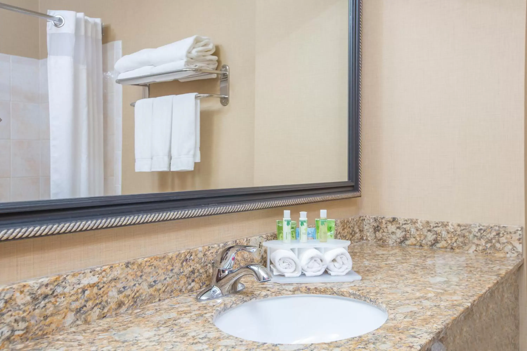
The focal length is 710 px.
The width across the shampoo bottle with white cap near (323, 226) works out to 2 cm.
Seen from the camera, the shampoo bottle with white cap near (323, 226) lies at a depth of 198 cm.
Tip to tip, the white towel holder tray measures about 26 cm.
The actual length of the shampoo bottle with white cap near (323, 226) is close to 9 cm.
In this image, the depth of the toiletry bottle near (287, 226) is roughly 193 cm.
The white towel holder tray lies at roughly 193 cm from the camera.
